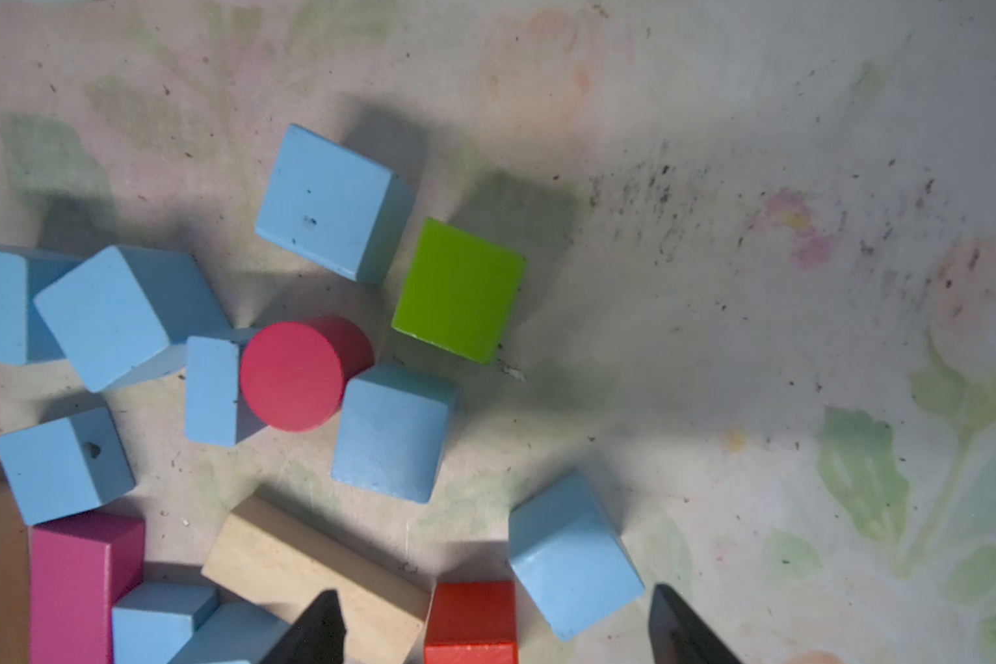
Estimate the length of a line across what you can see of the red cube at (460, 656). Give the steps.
Real span: about 2.9 cm
Edges: (424, 658), (518, 655)
Span in pixels = sqrt((518 - 424)^2 + (658 - 655)^2) = 94 px
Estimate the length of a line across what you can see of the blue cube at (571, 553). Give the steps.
Real span: about 3.2 cm
Edges: (522, 584), (614, 528)
Span in pixels = sqrt((614 - 522)^2 + (584 - 528)^2) = 108 px
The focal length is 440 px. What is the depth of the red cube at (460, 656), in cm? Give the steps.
Depth = focal length * real span / span in pixels = 440 * 2.9 / 94 = 13.6 cm
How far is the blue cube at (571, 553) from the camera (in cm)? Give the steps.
Depth = focal length * real span / span in pixels = 440 * 3.2 / 108 = 13.0 cm
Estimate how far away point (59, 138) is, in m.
0.147
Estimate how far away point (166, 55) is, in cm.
14.2
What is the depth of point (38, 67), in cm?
14.4
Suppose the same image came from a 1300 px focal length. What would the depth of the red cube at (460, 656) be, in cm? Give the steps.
Depth = focal length * real span / span in pixels = 1300 * 2.9 / 94 = 40.1 cm
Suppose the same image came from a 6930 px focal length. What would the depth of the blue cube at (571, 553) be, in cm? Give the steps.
Depth = focal length * real span / span in pixels = 6930 * 3.2 / 108 = 205.3 cm
